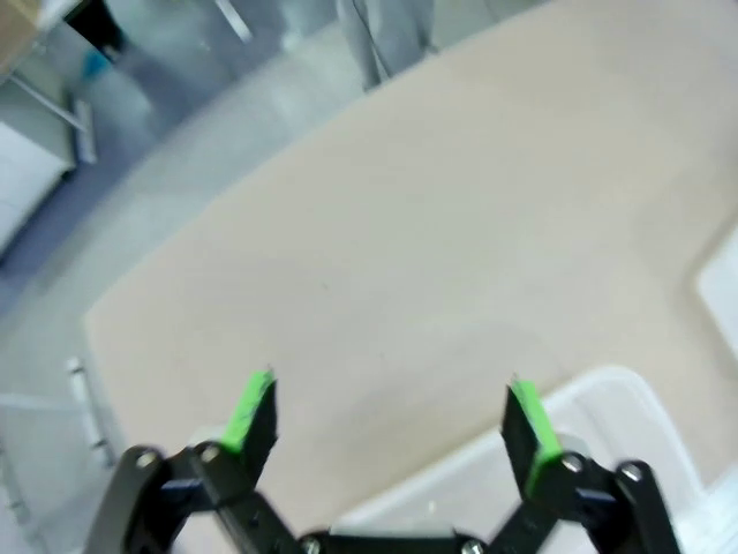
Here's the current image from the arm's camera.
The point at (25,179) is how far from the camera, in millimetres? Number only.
1388
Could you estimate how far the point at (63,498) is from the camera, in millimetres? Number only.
1188
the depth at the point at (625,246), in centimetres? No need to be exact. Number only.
34
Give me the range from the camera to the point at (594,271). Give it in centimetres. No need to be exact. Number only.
35
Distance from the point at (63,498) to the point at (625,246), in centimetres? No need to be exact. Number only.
185
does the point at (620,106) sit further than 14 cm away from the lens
yes
